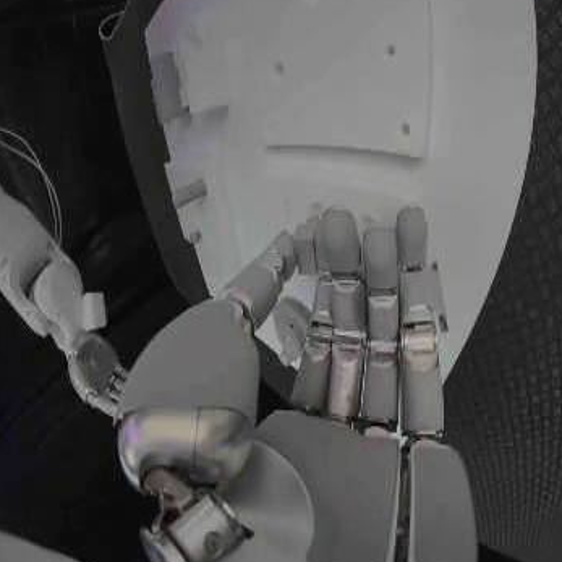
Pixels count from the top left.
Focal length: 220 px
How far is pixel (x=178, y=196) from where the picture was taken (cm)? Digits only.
20.7
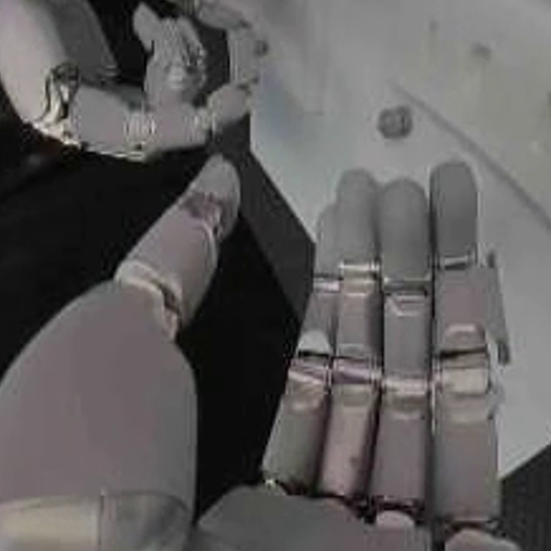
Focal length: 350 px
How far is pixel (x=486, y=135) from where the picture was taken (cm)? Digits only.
13.3
